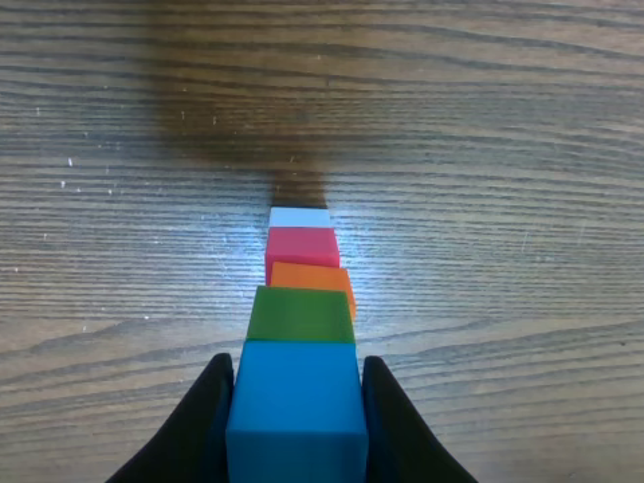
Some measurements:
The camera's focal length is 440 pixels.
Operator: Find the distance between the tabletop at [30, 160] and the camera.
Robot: about 181 millimetres
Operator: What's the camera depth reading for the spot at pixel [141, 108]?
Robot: about 177 millimetres
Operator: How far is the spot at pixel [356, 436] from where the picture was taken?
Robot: about 77 millimetres
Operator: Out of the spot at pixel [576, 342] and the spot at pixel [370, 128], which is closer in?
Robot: the spot at pixel [370, 128]
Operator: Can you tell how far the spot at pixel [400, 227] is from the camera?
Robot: about 204 millimetres
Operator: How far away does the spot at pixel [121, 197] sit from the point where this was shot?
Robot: about 189 millimetres
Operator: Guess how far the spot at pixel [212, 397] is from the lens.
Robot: about 80 millimetres
